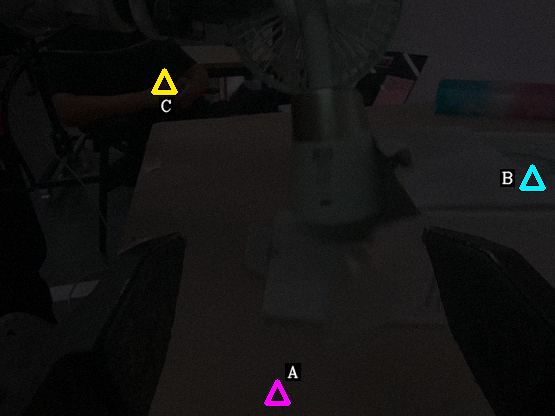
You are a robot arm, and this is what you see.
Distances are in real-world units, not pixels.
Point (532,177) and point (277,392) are 0.209 metres apart.
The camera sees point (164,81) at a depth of 1.064 metres.
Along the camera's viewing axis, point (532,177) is 0.218 metres out.
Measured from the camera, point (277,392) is 0.182 metres away.
